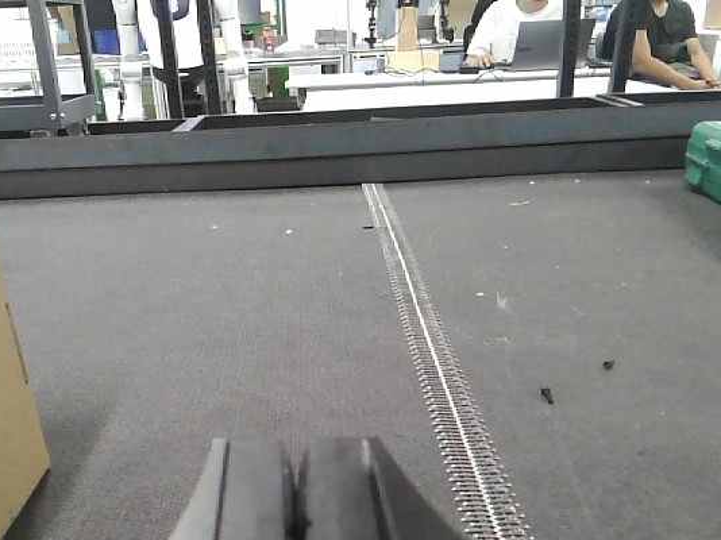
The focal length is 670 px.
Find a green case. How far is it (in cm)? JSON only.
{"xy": [704, 145], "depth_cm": 75.9}
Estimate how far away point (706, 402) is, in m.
0.384
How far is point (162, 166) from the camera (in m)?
0.926
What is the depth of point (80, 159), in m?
0.925
